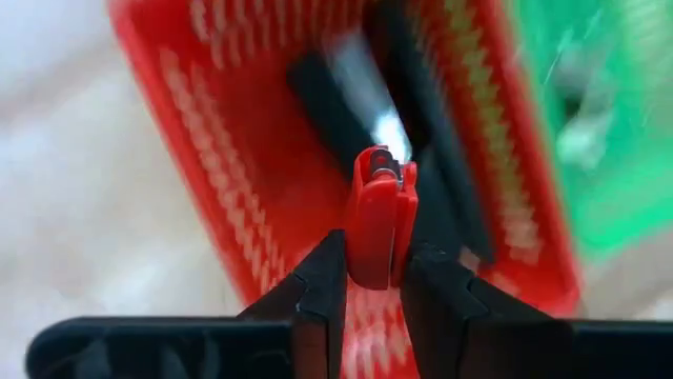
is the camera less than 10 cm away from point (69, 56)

No

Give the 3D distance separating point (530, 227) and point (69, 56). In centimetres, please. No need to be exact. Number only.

20

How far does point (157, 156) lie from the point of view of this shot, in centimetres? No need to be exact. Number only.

15

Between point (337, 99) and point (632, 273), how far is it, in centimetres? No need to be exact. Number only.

21

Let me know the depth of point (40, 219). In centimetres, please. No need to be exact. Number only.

15

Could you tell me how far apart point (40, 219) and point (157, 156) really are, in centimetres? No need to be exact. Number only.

6

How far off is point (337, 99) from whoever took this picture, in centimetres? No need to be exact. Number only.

14

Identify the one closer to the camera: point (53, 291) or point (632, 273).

point (53, 291)

